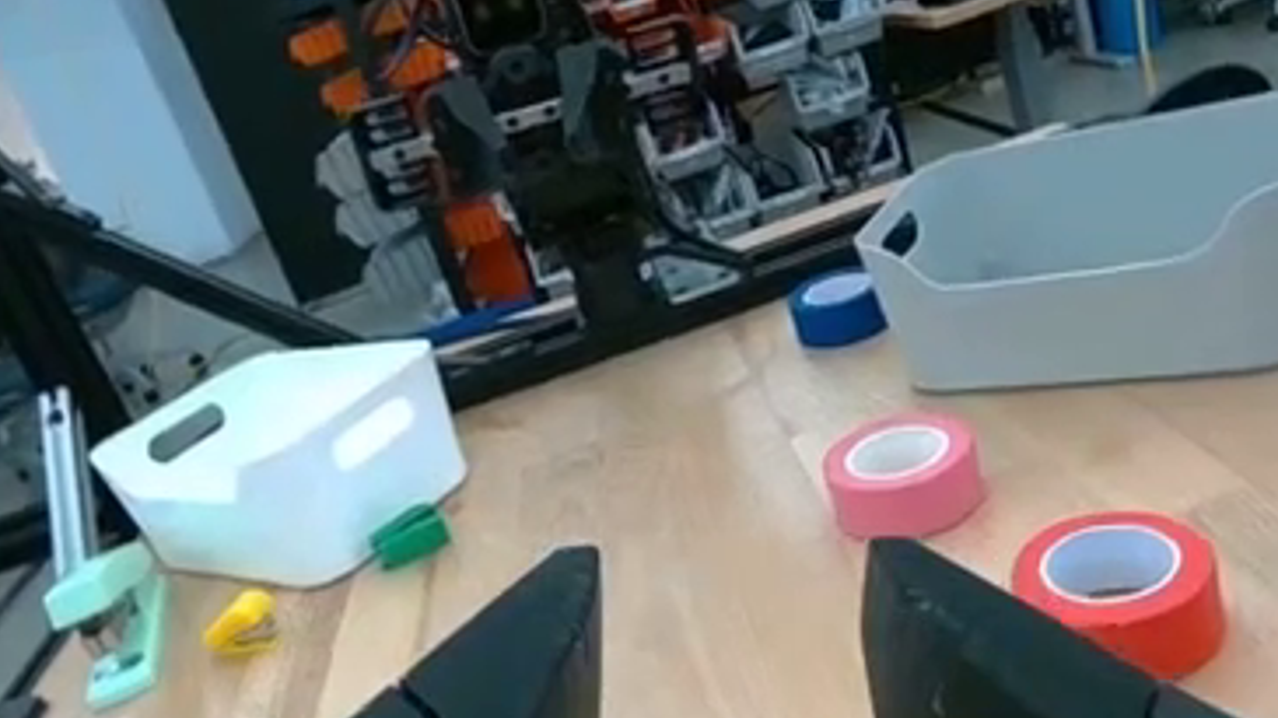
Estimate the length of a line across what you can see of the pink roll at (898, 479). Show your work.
Real span: about 5.9 cm
Edge pixels: (830, 498), (975, 459)
Span in the image = sqrt((975 - 830)^2 + (498 - 459)^2) = 150 px
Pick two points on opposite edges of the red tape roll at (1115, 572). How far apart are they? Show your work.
Real span: about 6.2 cm
Edge pixels: (1045, 529), (1224, 632)
Span in the image = sqrt((1224 - 1045)^2 + (632 - 529)^2) = 207 px
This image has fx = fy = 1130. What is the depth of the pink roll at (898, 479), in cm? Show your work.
Distance = focal length * real span / span in the image = 1130 * 5.9 / 150 = 44.4 cm
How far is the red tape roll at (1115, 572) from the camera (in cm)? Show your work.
Distance = focal length * real span / span in the image = 1130 * 6.2 / 207 = 33.8 cm
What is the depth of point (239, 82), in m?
4.202
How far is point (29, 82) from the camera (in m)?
4.564
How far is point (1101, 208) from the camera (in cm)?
59.7
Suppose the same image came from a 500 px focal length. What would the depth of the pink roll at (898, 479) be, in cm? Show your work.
Distance = focal length * real span / span in the image = 500 * 5.9 / 150 = 19.7 cm
